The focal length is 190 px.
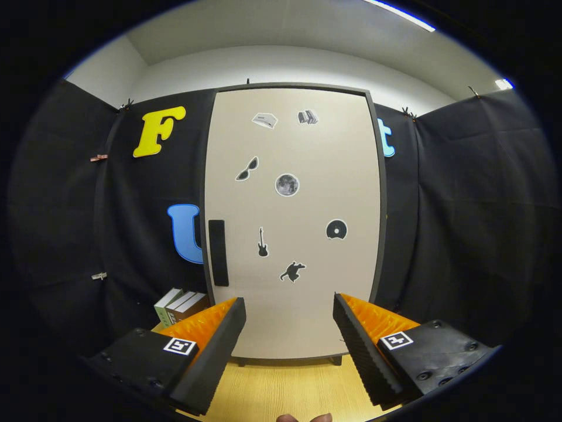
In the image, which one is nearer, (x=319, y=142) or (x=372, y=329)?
(x=372, y=329)

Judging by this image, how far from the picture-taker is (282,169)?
30.7cm

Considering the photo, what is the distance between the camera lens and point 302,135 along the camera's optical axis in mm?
309

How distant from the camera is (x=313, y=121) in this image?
1.017 ft

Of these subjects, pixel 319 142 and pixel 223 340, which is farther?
pixel 319 142

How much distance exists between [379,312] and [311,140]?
0.303 metres

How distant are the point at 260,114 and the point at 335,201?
0.223m

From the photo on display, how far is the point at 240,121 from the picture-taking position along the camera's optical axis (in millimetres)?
307

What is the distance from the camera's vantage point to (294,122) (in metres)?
0.309

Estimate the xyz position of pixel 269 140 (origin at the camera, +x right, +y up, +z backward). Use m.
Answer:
(-0.020, 0.137, -0.308)

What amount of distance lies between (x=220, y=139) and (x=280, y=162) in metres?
0.118

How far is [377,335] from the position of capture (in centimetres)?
7.1

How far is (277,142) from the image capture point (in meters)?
0.308

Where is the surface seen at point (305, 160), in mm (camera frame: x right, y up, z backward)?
(41, 96, -308)

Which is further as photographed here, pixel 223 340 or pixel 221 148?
pixel 221 148

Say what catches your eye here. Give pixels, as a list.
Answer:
- tall cabinet (290, 223)
- wooden table (281, 387)
- dark vertical handle (218, 252)

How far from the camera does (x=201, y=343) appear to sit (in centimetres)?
7.1

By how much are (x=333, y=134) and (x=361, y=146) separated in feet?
0.183
